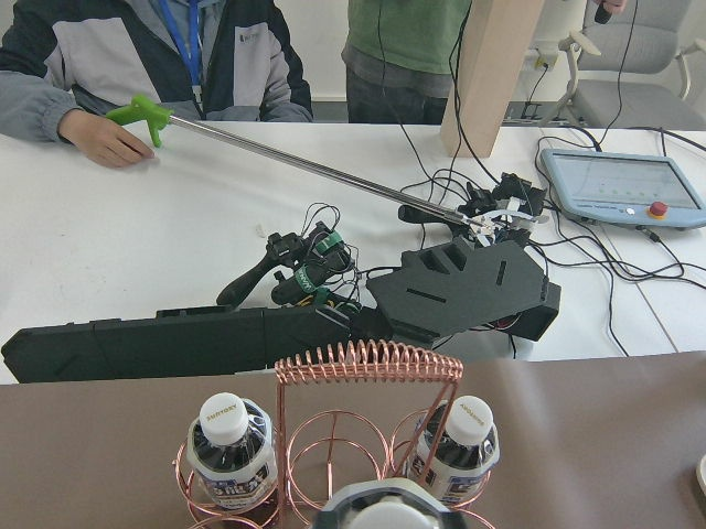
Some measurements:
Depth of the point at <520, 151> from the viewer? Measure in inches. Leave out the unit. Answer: 44
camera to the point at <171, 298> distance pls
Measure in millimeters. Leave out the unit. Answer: 770
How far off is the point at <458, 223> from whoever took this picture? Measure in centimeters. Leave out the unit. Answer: 85
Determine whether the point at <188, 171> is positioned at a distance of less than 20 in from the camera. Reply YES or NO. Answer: NO
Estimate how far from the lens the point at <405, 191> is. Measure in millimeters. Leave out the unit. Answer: 987
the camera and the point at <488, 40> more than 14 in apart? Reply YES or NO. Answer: YES
